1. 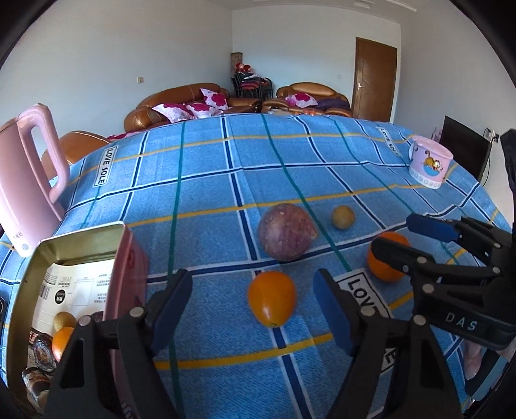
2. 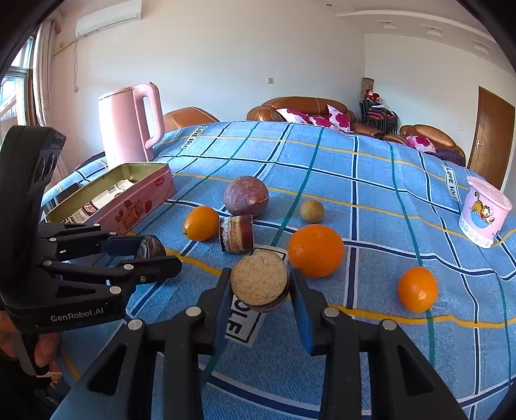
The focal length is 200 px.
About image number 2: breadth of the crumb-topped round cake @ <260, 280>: 0.032 m.
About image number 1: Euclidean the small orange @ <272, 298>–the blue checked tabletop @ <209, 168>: 0.222 m.
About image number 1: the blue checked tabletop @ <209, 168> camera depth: 0.284 m.
